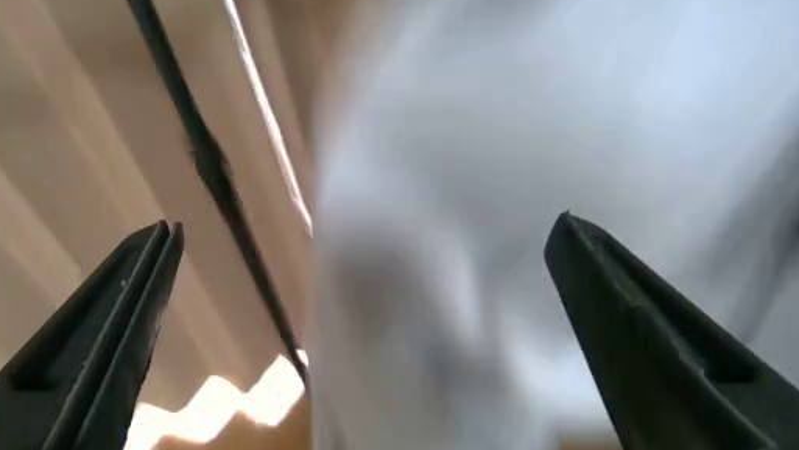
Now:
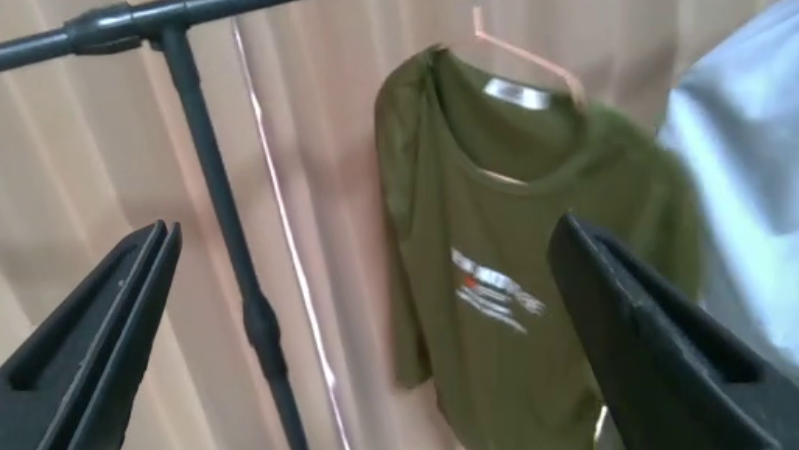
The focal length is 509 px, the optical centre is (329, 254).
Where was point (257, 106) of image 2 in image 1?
out of view
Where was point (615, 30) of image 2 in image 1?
out of view
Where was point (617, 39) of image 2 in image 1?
out of view
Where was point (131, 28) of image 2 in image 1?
out of view
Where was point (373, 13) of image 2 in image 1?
out of view
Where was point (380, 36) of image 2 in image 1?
out of view
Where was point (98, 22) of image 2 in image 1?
out of view
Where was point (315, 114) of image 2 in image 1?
out of view
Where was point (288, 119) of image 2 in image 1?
out of view
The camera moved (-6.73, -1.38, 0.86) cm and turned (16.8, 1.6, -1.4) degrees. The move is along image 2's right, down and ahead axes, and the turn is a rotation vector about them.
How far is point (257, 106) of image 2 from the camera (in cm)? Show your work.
Same point in image 1: out of view, so can't triangulate
Depth by eye ~ 69.2 cm
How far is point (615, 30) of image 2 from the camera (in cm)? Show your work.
Same point in image 1: out of view, so can't triangulate
Depth by eye ~ 82.7 cm
